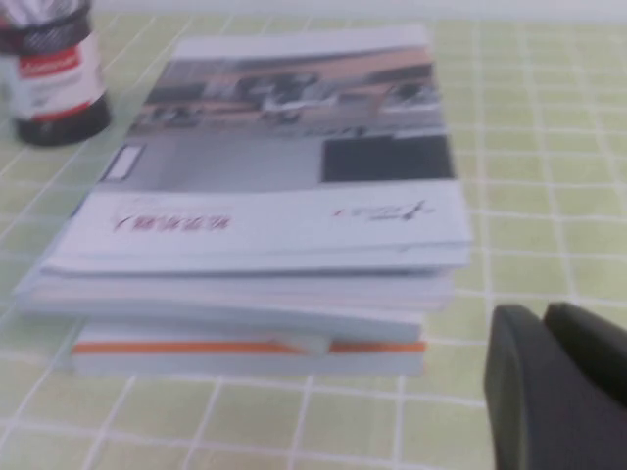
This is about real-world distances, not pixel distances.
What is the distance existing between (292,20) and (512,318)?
2.250ft

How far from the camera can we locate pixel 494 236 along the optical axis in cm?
39.6

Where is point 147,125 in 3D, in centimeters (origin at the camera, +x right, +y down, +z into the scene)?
(-10.8, -7.9, 40.6)

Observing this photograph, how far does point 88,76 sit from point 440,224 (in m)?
0.34

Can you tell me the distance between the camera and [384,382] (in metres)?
0.31

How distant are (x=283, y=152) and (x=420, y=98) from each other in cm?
10.9

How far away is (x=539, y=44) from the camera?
0.64 meters

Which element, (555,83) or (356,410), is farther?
(555,83)

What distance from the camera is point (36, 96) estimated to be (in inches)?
18.99

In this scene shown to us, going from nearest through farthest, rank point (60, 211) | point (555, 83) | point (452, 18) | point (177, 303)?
point (177, 303)
point (60, 211)
point (555, 83)
point (452, 18)

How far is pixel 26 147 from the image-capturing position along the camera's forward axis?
1.697ft

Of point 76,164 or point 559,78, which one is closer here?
point 76,164

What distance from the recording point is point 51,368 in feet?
1.06

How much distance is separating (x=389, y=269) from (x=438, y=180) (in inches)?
2.78

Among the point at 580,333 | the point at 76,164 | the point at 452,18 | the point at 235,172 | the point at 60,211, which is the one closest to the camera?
the point at 580,333

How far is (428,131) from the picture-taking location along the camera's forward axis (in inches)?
14.61

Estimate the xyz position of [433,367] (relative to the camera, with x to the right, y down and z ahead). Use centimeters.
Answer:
(6.7, 6.7, 31.4)

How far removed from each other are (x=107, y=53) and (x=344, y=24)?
27.5 cm

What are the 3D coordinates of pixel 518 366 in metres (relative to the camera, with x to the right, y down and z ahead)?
(0.033, 0.020, 0.093)

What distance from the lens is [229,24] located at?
726 mm

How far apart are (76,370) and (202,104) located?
20.7 cm

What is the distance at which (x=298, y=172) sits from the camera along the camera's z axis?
350 mm

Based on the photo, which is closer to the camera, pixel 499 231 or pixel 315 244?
pixel 315 244
